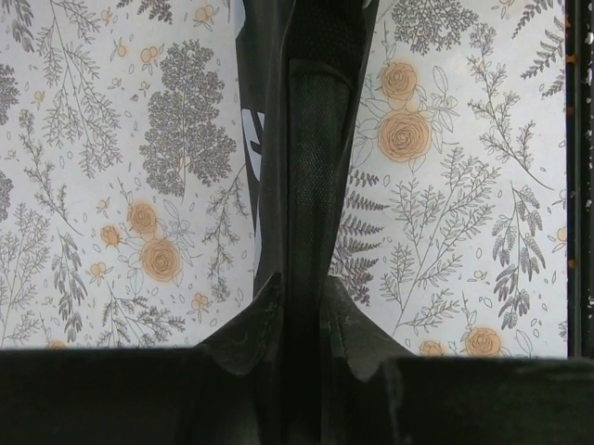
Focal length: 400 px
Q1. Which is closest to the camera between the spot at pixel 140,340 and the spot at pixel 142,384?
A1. spot at pixel 142,384

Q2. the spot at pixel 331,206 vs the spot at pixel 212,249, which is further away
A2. spot at pixel 212,249

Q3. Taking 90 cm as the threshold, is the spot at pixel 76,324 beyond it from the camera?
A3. no

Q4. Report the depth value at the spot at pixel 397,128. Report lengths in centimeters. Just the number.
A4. 30.2

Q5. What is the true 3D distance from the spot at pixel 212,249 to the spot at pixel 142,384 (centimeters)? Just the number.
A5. 32.8

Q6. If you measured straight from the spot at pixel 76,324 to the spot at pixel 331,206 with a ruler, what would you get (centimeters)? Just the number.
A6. 38.3

